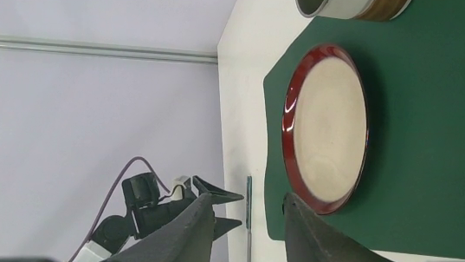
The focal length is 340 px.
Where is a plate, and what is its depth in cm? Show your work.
Location: (325, 123)
Opposite edges: (324, 44), (324, 213)
Size in pixels = 213 - 44 = 169 px
Physical size ~ 19.4 cm
Distance = focal length * physical size / size in pixels = 340 * 19.4 / 169 = 39.0 cm
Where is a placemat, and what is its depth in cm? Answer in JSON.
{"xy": [442, 192], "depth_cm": 25.9}
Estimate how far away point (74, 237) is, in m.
0.898
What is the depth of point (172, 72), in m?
1.051
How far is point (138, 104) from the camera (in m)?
1.004
